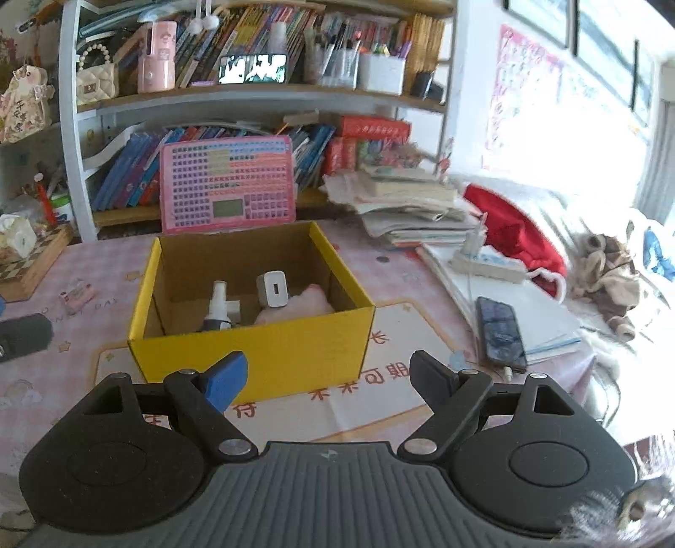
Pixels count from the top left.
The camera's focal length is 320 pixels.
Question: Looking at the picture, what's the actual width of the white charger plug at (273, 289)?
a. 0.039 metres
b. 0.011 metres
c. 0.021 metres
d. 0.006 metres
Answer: a.

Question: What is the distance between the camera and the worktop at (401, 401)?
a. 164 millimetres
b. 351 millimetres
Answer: b.

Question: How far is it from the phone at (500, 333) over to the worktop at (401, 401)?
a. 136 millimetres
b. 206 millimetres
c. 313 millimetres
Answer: b.

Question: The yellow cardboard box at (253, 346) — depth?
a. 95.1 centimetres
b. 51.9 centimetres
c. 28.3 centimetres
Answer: c.

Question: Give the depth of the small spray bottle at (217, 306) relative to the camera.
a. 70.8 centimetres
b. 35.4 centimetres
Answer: b.

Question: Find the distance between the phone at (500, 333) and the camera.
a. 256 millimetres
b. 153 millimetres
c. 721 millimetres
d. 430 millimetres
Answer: d.

